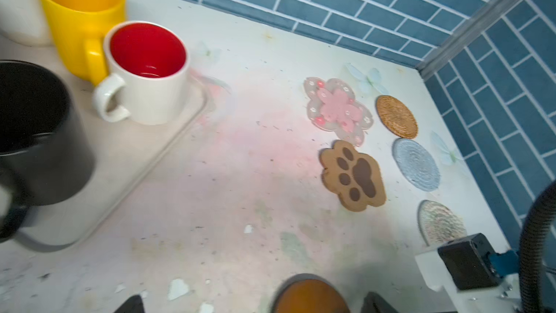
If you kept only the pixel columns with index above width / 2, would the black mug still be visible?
no
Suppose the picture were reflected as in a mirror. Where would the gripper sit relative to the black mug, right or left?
left
